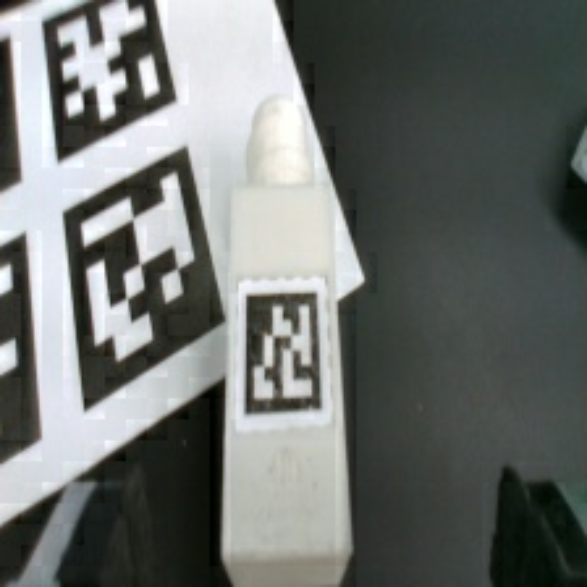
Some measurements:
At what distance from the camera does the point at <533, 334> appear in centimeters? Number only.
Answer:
14.8
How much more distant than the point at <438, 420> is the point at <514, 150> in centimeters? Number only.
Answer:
3.3
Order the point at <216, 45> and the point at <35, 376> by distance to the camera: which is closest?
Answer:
point at <35, 376>
